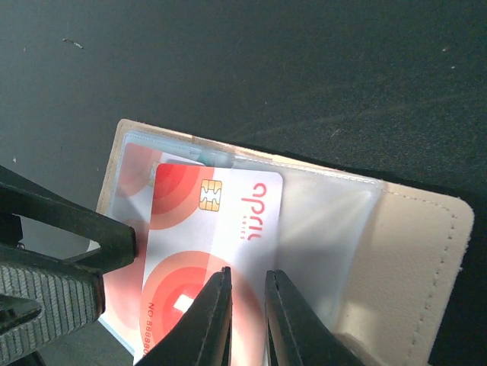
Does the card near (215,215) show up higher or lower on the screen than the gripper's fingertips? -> higher
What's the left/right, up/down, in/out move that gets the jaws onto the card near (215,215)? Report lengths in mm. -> left: 12 millimeters, up: 15 millimeters, forward: 19 millimeters
